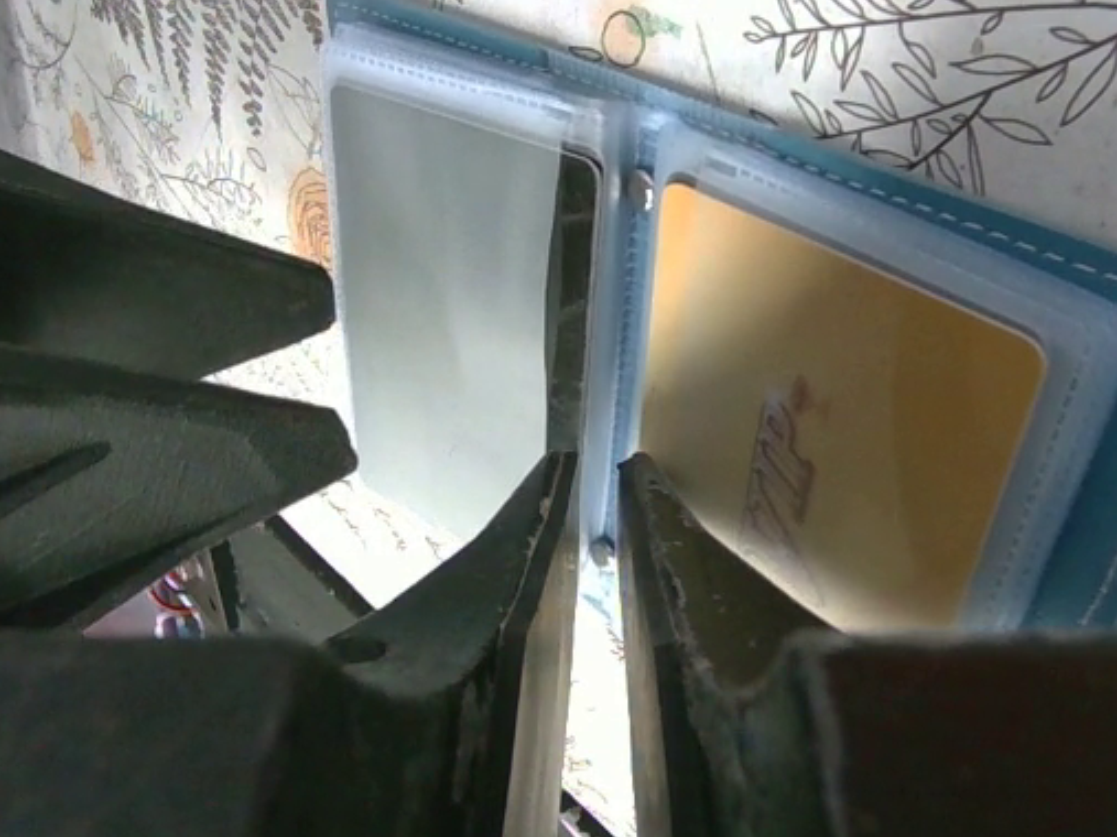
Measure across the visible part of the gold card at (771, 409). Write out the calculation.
Real size: about 5.3 cm
Edge pixels: (648, 355), (995, 508)
Size in the image = sqrt((995 - 648)^2 + (508 - 355)^2) = 379 px
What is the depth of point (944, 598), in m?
0.120
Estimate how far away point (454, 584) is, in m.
0.092
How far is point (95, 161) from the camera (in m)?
0.334
